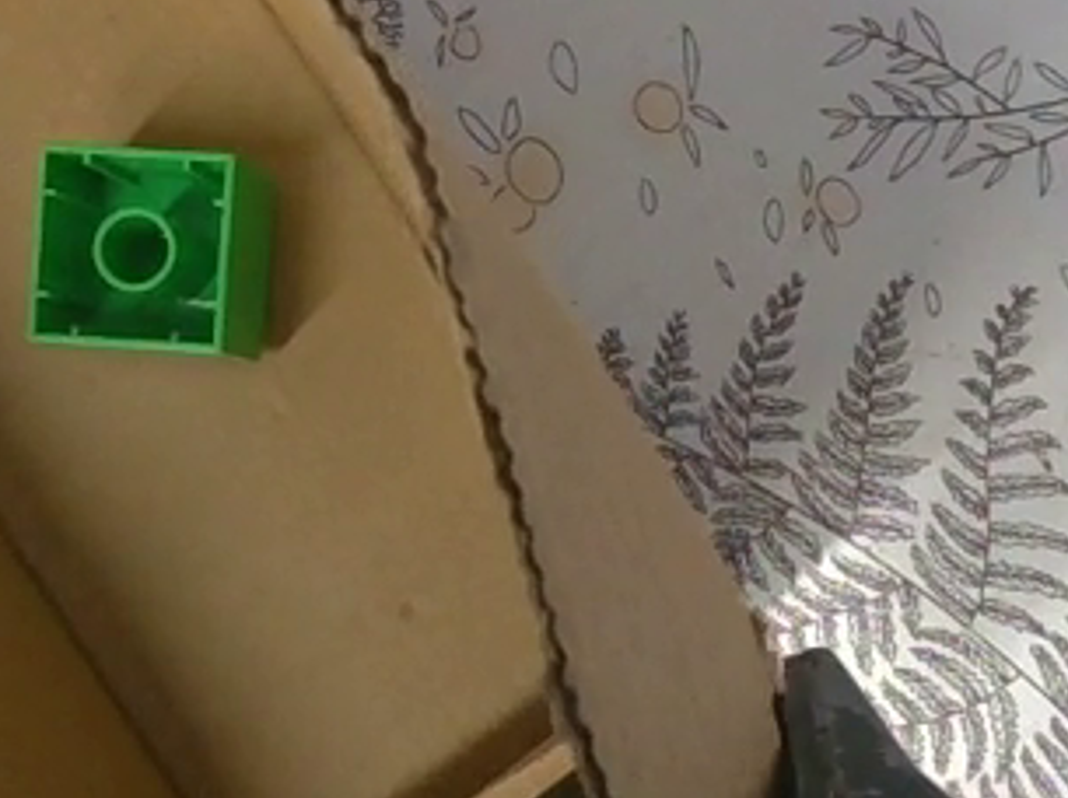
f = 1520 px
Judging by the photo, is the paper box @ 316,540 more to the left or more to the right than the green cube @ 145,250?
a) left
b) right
b
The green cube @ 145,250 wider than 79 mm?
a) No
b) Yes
a
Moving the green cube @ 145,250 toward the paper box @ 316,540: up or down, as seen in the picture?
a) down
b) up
a
